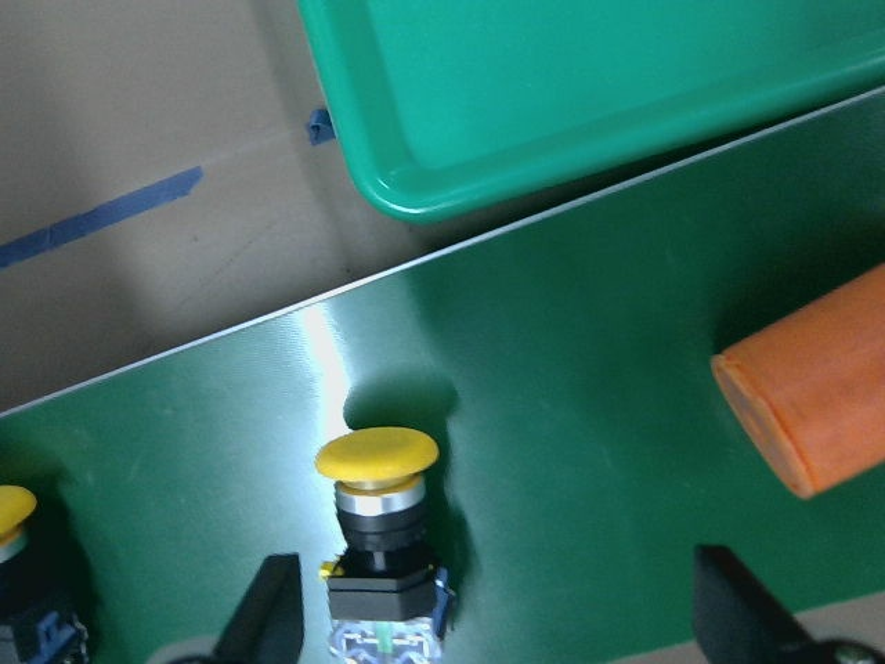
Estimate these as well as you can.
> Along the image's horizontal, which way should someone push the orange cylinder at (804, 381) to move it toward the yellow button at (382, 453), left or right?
left
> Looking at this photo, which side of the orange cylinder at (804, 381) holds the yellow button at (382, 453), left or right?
left
